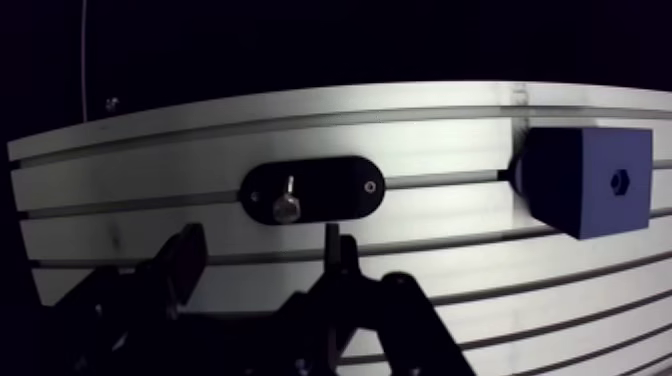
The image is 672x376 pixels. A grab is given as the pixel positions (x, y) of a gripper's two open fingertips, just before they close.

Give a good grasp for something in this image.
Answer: [[565, 237], [581, 117]]

